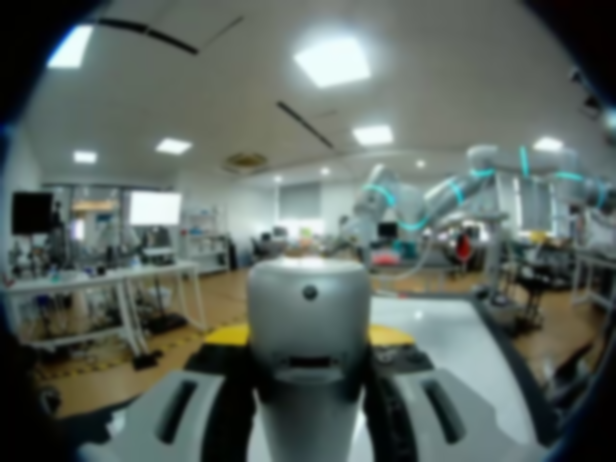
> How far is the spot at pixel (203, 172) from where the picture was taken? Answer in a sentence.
As far as I can tell, the spot at pixel (203, 172) is 4.5 m from the camera.
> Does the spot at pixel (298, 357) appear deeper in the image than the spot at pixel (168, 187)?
no
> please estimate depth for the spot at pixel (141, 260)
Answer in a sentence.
From where the picture was taken, the spot at pixel (141, 260) is about 1.6 m away.
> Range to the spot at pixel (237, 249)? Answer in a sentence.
The distance between the lens and the spot at pixel (237, 249) is 5.4 m.
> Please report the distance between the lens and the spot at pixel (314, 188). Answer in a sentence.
Looking through the camera, the spot at pixel (314, 188) is about 5.6 m away.
